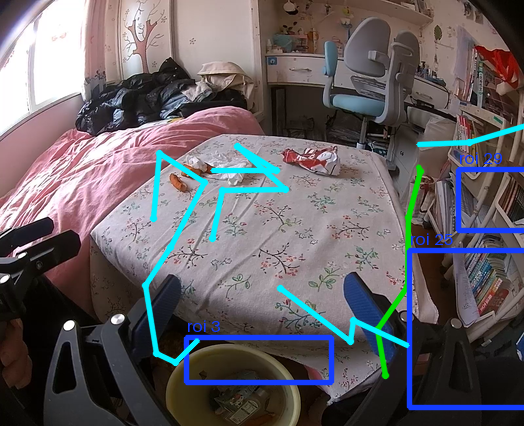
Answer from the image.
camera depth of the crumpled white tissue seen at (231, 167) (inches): 15.2
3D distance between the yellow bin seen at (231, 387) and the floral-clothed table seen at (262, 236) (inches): 16.1
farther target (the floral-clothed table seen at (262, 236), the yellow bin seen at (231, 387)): yellow bin
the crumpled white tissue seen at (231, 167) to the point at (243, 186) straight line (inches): 2.5
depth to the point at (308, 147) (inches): 19.5
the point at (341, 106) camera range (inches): 30.6
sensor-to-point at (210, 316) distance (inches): 8.4
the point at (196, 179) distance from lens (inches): 15.0
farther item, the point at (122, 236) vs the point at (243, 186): point at (243, 186)
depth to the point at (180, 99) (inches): 34.7
